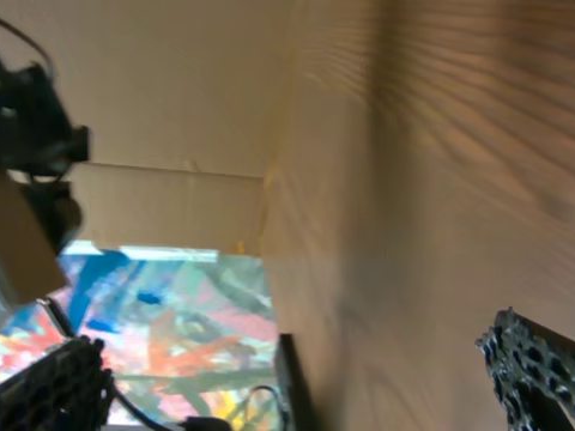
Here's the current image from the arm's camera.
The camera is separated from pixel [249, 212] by 949 mm.
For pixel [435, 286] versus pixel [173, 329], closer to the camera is pixel [435, 286].
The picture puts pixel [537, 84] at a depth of 208 mm.
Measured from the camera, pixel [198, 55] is 773 mm away.
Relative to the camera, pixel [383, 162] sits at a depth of 369 mm.
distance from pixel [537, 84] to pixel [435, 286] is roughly 143 mm
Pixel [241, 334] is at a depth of 1144 mm.
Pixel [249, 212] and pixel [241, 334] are 411 mm apart.
